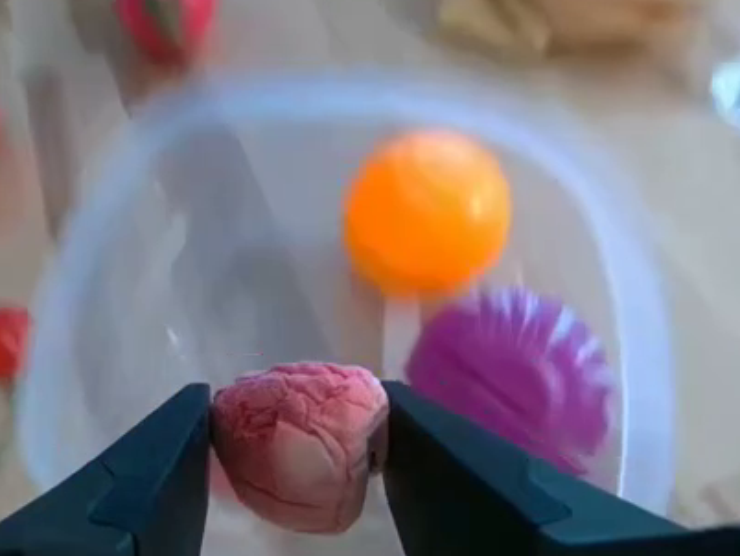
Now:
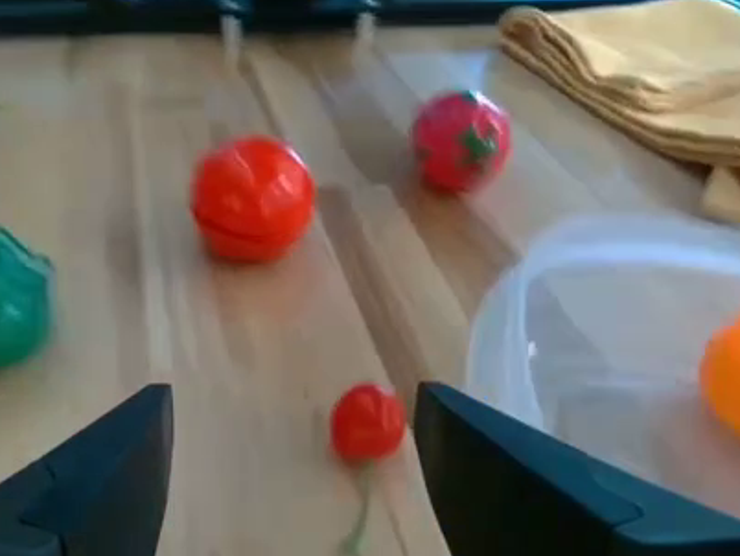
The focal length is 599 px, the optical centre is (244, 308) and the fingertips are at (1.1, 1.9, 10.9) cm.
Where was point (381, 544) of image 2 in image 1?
[17, 448]
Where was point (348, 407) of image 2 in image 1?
out of view
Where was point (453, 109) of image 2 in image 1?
out of view
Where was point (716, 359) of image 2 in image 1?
[348, 214]
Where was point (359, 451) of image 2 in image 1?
out of view
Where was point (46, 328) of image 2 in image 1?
out of view
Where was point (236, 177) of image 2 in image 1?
out of view
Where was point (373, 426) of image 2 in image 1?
[2, 349]
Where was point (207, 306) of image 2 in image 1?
out of view
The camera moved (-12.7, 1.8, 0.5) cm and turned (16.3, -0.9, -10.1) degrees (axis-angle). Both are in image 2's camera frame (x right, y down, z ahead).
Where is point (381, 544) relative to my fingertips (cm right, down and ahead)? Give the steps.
Same point in image 1: (17, 448)
Lens distortion: small
Corrected for the turn = (17, 448) rotated by (-16.3, 0.9, 10.1) degrees = (-35, 595)
Shift in x = -35 - 381 = -416 px
Pixels from centre = -35 - 244 = -279 px
Depth = (focal length * move right - pixels from centre * move ahead) / shift = (599 * (-12.7) - (-279) * 0.5) / (-416) = (-7607.3 - (-139.5)) / (-416) = -7467.8 / (-416) = 18.0 cm
Right of the camera = (x - centre x) * depth / focal length = (381 - 244) * 18.0 / 599 = 4.1 cm
Down from the camera = (y - centre y) * depth / focal length = (544 - 308) * 18.0 / 599 = 7.1 cm
Offset = (right, down, depth) - fingertips = (4.1, 7.1, 18.0) - (1.1, 1.9, 10.9) = (3.0, 5.2, 7.1) cm
Between the fingers? no
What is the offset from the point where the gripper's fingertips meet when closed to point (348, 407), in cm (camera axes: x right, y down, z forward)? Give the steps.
Same point in image 1: out of view, so can't triangulate
Estimated depth ≈ 19.4 cm
Right of the camera = (x - centre x) * depth / focal length = (348 - 244) * 19.4 / 599 = 3.4 cm
Down from the camera = (y - centre y) * depth / focal length = (407 - 308) * 19.4 / 599 = 3.2 cm
Offset = (right, down, depth) - fingertips = (3.4, 3.2, 19.4) - (1.1, 1.9, 10.9) = (2.3, 1.3, 8.5) cm
Between the fingers? no
